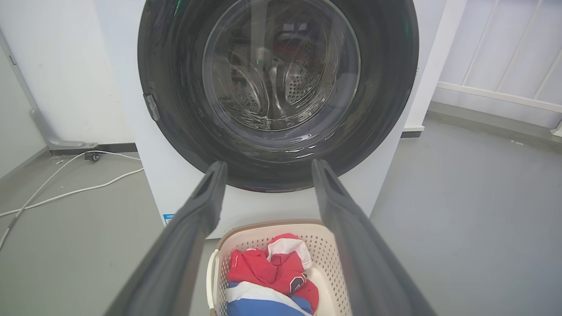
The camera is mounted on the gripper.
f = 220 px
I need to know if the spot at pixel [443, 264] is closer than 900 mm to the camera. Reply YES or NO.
YES
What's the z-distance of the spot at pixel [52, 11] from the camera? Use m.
0.722
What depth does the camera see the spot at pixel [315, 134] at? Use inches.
19.6
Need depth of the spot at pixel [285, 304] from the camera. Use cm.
40.3
